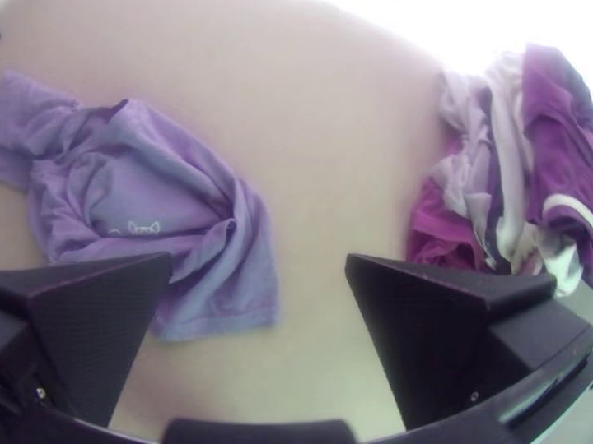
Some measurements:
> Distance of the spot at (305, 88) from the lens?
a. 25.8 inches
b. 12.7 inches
b
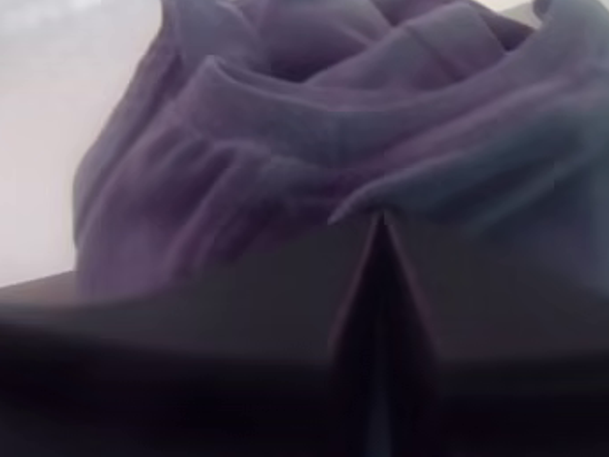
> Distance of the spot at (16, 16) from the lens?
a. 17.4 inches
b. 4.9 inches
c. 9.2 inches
a
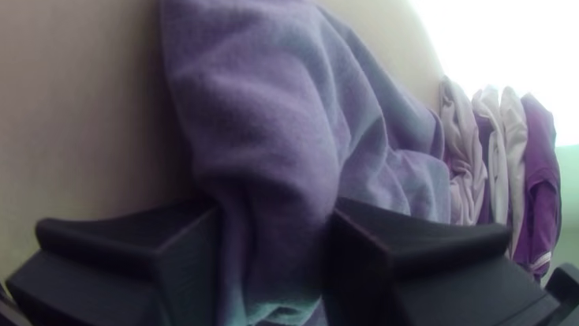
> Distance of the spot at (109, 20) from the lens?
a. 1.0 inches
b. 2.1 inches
b
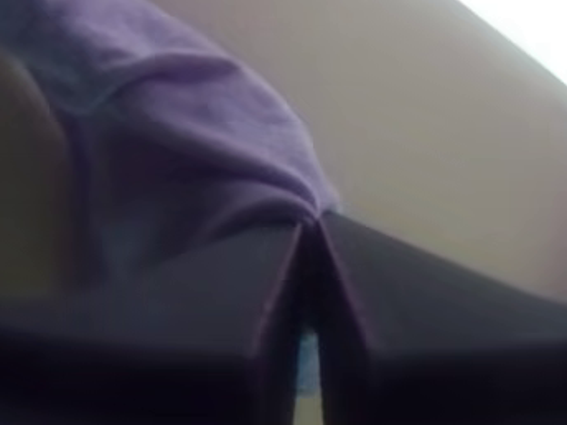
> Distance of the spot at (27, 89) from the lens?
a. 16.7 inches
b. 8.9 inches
a
